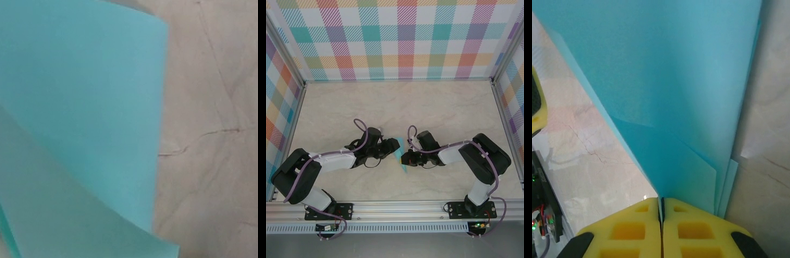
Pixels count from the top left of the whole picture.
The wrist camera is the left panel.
Which object, the spot at 230,17 or the paper at 67,160, has more distance to the camera? The spot at 230,17
In this image, is the spot at 225,229 over 4.8 inches away from the camera? Yes
how far away is the spot at 153,151 from the camera in this shot Approx. 6.3 inches
The spot at 80,4 — depth? Approx. 5.5 inches
What is the distance between the camera and the spot at 121,90? Approx. 5.8 inches
